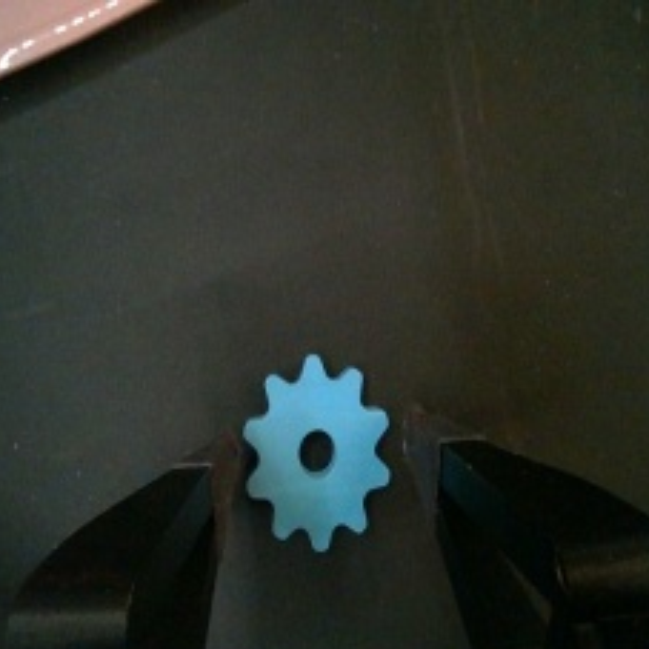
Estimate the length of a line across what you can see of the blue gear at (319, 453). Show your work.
Real size ~ 3.8 cm
Endpoints: (258, 453), (373, 453)
Size in the image = 373 - 258 = 115 px
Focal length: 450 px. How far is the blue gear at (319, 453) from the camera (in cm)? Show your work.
Distance = focal length * real size / size in the image = 450 * 3.8 / 115 = 14.9 cm
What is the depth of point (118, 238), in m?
0.147
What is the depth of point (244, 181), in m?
0.147
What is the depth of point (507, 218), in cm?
15.0
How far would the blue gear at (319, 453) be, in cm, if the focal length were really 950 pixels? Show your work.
Distance = focal length * real size / size in the image = 950 * 3.8 / 115 = 31.4 cm
